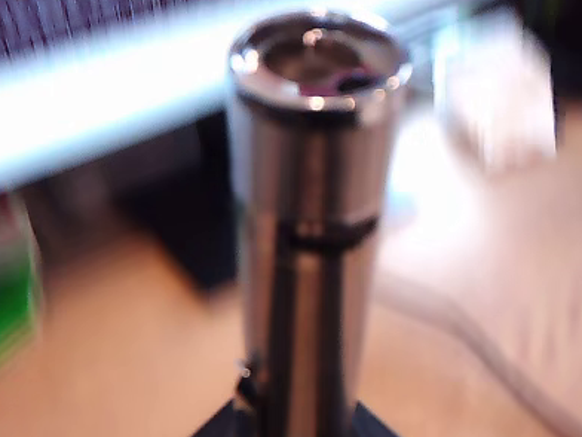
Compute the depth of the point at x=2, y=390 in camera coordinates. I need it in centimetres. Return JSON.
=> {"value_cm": 33.4}
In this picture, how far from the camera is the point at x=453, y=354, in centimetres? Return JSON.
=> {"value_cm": 33.6}
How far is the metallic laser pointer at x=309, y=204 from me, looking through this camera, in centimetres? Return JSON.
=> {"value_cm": 7.1}
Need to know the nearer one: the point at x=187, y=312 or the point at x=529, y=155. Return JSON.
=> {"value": "point at x=187, y=312"}
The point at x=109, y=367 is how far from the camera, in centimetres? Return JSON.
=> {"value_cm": 34.2}
